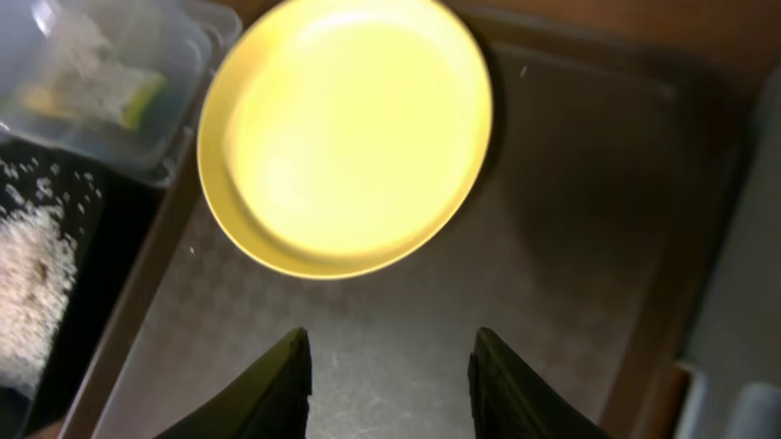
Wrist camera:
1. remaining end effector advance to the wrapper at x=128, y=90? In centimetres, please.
21 cm along the approach axis.
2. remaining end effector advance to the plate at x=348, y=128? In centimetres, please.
18 cm along the approach axis.
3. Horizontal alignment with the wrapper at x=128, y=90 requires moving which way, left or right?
Left!
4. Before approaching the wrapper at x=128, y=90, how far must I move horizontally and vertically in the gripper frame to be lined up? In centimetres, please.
Move 18 cm to the left and 4 cm up.
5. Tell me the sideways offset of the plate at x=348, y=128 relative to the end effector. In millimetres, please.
It's 25 mm to the left.
